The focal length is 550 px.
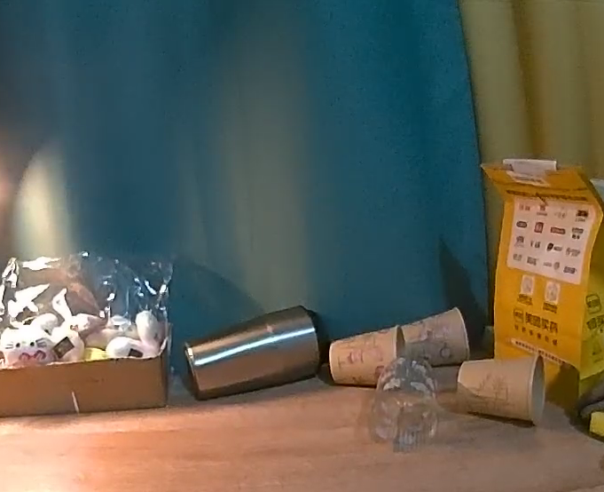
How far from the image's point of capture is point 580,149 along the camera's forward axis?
0.669 meters

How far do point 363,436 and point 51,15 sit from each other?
2.055ft

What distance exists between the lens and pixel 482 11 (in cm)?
66.1

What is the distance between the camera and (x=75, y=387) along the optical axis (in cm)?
58.2

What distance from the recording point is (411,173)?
2.284ft

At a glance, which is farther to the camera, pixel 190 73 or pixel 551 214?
pixel 190 73

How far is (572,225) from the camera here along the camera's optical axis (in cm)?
52.0

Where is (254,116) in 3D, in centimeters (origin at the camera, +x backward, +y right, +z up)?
(-67.2, -5.8, 16.4)

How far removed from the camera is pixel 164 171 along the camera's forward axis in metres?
0.675

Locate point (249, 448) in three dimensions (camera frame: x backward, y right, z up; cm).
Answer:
(-49.3, -5.0, -19.2)

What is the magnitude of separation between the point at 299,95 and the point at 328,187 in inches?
4.85

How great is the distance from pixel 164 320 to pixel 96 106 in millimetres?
290

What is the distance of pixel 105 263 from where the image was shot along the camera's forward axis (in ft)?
2.201

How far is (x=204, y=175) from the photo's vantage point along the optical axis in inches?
26.93

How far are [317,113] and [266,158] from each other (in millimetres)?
85

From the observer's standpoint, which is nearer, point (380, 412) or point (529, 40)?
point (380, 412)
